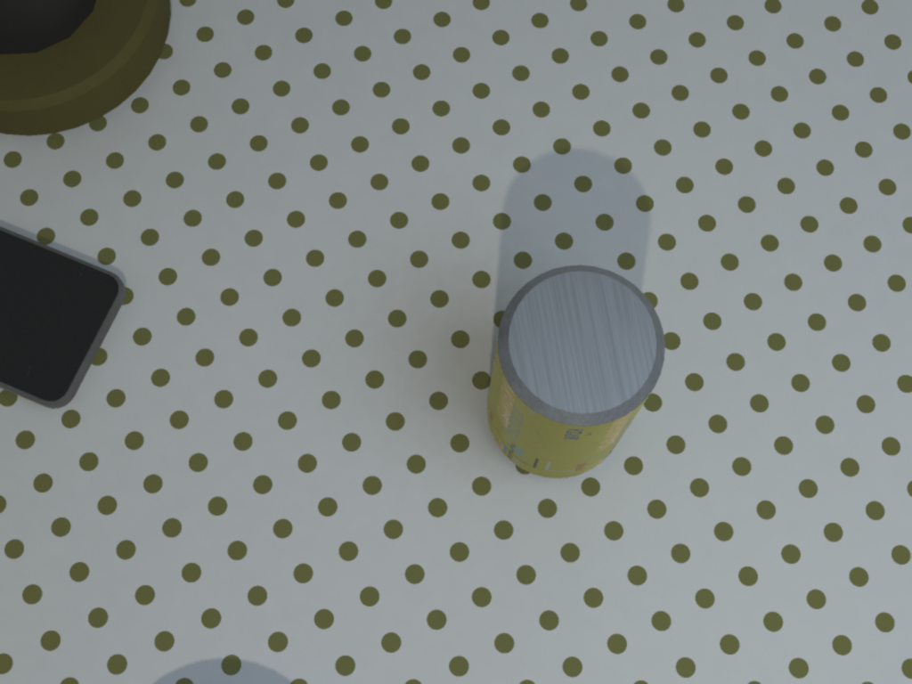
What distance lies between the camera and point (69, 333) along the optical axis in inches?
24.26

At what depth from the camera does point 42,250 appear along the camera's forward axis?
62.8 cm

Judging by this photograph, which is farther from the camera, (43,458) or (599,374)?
(43,458)

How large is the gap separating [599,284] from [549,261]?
5.26 inches

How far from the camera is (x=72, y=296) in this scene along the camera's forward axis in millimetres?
621

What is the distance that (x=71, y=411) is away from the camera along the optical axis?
61.4cm

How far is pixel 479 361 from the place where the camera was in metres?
0.624

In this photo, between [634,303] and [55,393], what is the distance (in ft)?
0.929

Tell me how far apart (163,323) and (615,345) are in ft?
0.795

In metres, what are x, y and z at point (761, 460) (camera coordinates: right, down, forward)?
(0.146, 0.057, 0.612)

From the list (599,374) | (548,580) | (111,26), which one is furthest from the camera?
(111,26)

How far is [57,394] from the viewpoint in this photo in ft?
1.994

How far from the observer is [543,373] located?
0.496m

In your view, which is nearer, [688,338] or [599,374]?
[599,374]

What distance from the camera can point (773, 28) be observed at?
2.221ft

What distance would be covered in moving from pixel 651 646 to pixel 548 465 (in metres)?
0.097

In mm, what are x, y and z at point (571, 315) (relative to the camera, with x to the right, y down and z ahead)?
(45, -10, 503)

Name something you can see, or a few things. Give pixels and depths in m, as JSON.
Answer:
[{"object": "can", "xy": [572, 369], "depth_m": 0.497}]
